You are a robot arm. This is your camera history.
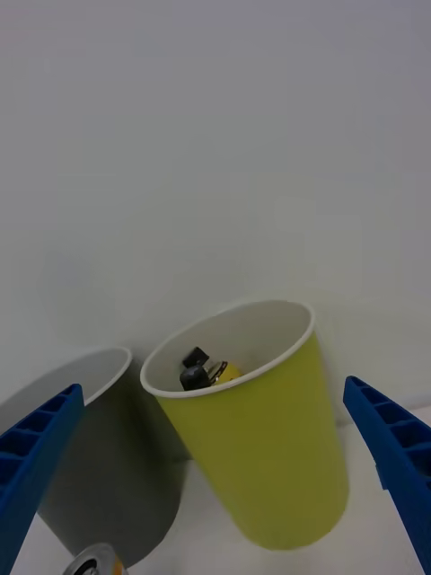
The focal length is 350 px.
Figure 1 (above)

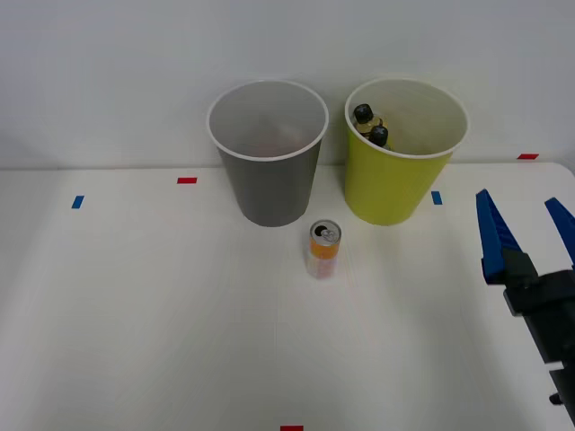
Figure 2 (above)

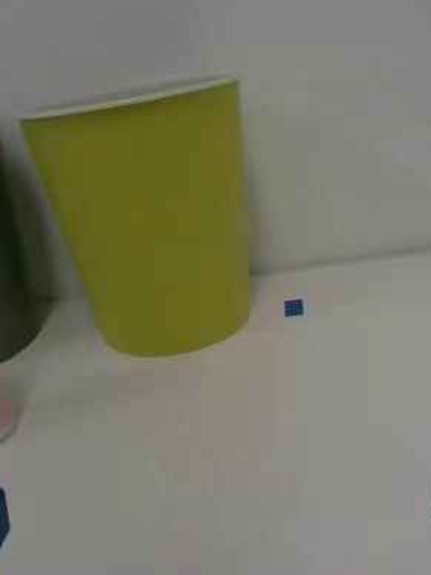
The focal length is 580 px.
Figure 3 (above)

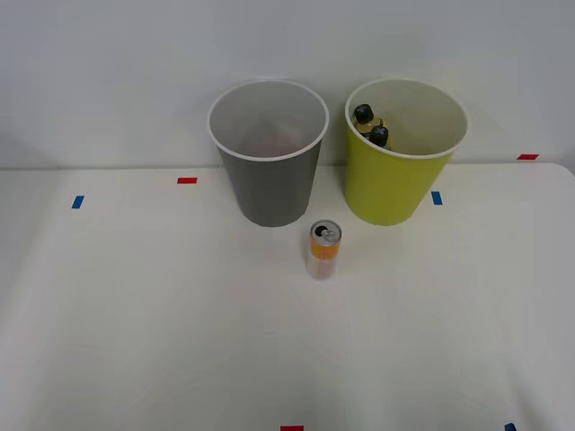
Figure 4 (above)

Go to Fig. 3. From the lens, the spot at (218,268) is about 535 mm away.
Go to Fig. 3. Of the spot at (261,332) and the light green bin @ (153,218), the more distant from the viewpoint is the spot at (261,332).
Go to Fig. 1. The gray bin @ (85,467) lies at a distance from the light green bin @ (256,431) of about 201 mm.
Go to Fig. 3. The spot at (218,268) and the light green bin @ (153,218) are 82 mm apart.
